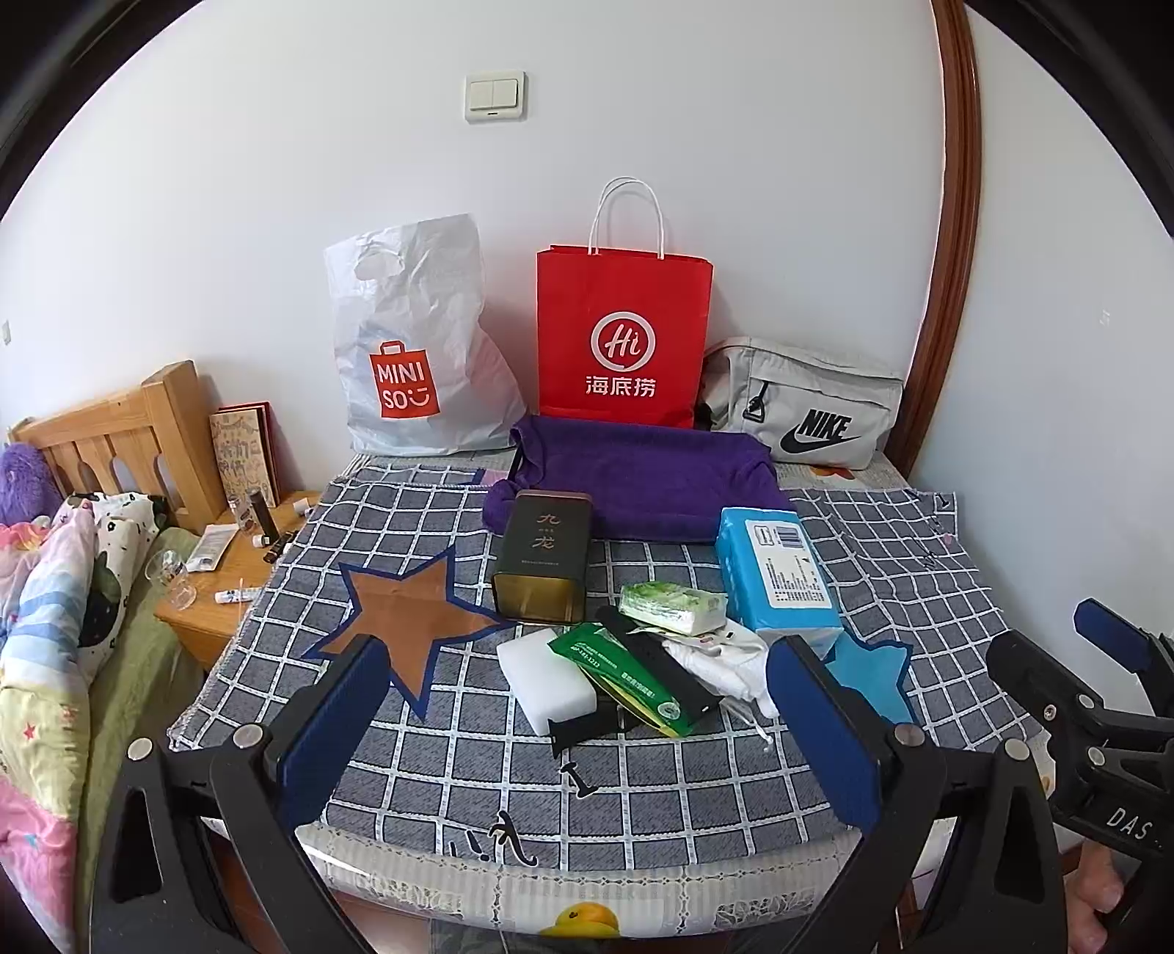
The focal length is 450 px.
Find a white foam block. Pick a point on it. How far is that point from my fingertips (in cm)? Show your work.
Where the fingertips would meet: pixel (579, 627), depth ≈ 13.1 cm
White foam block: pixel (548, 684), depth ≈ 31.1 cm
Forward = object depth - fingertip depth = 31.1 - 13.1 = 18.0 cm
Right of the fingertips ≈ -2.3 cm
Down from the fingertips ≈ 9.2 cm
Total distance = √(forward² + right² + down²) = √(18.0² + (-2.3)² + 9.2²) = 20.3 cm
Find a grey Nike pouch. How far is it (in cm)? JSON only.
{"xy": [817, 409], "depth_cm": 59.6}
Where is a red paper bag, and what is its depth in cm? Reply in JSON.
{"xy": [621, 319], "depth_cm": 55.1}
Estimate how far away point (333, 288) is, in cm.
47.9
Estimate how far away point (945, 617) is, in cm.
39.7
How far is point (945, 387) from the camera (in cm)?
63.0
